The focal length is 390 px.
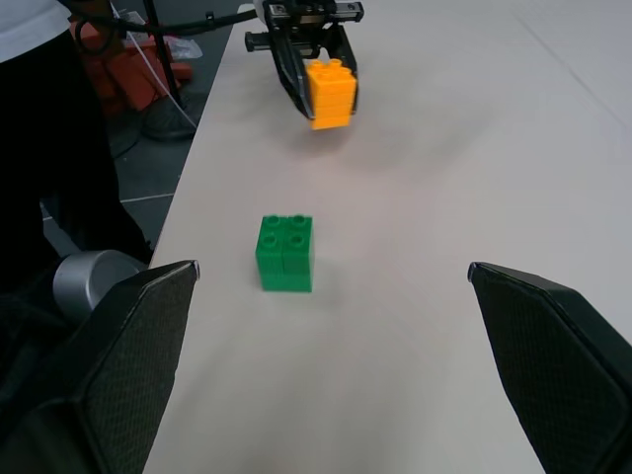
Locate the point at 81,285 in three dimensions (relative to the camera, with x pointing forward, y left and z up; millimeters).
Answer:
(362, 215, -46)

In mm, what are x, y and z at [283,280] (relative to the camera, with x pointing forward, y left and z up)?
(231, 16, -26)

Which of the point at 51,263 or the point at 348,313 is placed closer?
the point at 348,313

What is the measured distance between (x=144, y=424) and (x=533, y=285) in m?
0.08

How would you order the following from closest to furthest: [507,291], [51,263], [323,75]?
1. [507,291]
2. [323,75]
3. [51,263]

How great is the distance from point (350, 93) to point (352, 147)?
58mm

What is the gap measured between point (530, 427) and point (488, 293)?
0.098ft

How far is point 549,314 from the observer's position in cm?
7.0

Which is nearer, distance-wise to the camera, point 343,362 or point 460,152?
point 343,362

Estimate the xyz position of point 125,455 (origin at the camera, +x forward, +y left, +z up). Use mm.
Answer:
(62, 30, -35)

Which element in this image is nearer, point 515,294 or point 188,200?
point 515,294

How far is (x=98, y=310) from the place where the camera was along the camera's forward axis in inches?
2.69

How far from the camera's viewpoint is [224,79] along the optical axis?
447 mm

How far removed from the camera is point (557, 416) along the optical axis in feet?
0.22

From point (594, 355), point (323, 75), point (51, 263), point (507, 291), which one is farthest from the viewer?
point (51, 263)

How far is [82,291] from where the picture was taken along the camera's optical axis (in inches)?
14.18

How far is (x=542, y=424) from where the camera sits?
71 mm

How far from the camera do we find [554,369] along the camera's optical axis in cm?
6.8

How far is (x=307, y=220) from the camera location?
0.23 metres

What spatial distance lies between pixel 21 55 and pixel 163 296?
2.089 feet

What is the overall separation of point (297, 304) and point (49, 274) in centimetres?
28.0

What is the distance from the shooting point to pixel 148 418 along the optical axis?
71 millimetres

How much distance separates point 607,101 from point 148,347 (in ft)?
1.50
